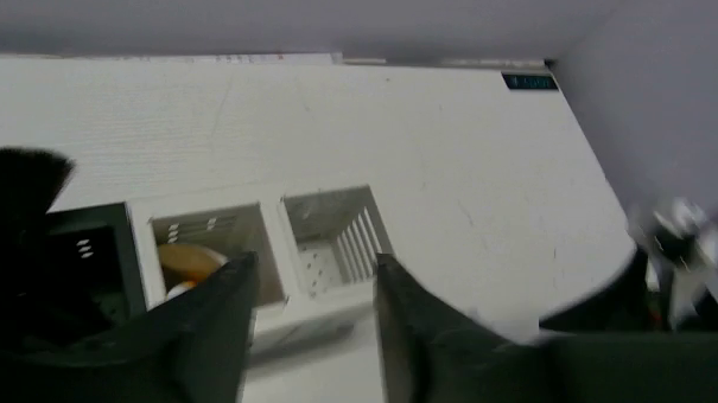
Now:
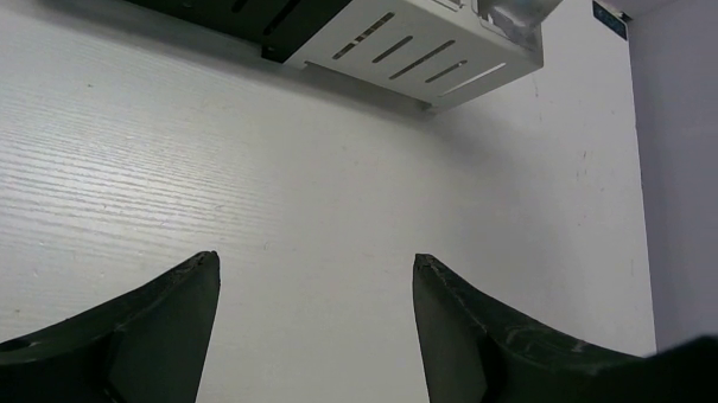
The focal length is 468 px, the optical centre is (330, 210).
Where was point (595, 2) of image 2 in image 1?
[506, 75]
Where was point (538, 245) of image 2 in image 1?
hidden
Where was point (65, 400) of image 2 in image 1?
on the gripper
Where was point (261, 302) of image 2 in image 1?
out of view
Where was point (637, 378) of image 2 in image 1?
on the gripper
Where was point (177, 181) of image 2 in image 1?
out of view
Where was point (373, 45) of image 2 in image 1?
hidden
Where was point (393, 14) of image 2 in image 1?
hidden
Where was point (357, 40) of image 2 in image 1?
hidden
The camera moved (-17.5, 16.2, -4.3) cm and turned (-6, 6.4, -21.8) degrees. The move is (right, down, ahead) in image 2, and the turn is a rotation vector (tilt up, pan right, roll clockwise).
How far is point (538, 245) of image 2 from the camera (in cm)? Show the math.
Match in image 1: hidden, so can't triangulate
Estimated depth ≈ 57.1 cm
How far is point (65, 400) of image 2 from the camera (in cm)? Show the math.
Match in image 1: it moves with the camera, so can't triangulate
Estimated depth ≈ 6.6 cm
